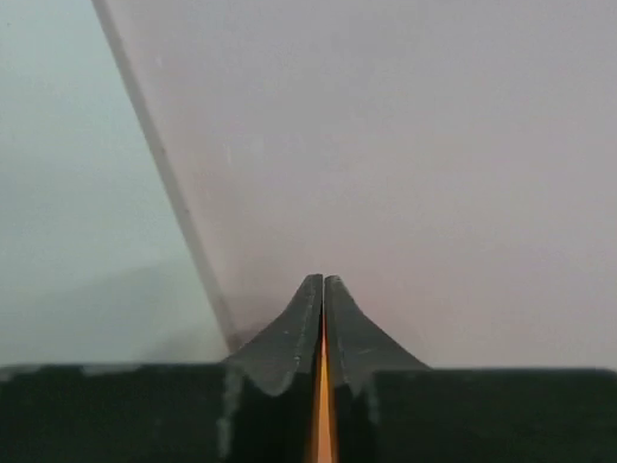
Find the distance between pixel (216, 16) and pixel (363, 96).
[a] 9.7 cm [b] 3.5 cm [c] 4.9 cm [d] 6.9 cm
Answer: a
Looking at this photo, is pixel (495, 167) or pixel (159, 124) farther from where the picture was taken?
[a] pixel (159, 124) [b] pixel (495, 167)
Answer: a
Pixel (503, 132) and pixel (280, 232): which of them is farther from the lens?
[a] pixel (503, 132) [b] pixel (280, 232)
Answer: b
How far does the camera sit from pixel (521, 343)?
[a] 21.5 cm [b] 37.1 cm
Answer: a
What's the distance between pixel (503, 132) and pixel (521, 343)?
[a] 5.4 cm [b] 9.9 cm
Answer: b
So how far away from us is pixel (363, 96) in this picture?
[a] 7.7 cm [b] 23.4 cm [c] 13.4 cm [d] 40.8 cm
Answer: b
